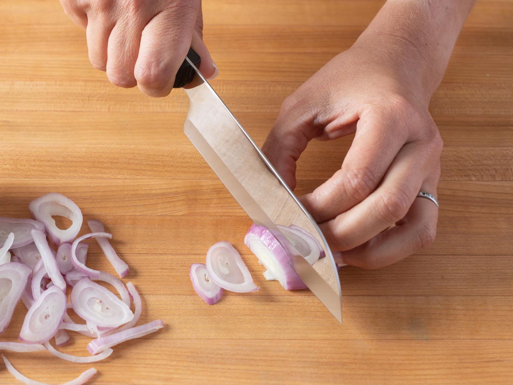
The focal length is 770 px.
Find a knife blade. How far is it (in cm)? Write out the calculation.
Location: (256, 184)
Endpoints: (186, 58), (340, 322)
Apparent span = sqrt((340 - 186)^2 + (322 - 58)^2) = 306 px
Physical span: about 15.8 cm
Distance = focal length * physical span / apparent span = 770 * 15.8 / 306 = 39.8 cm
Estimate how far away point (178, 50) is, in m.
0.38
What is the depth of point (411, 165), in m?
0.39
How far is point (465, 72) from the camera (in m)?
0.51
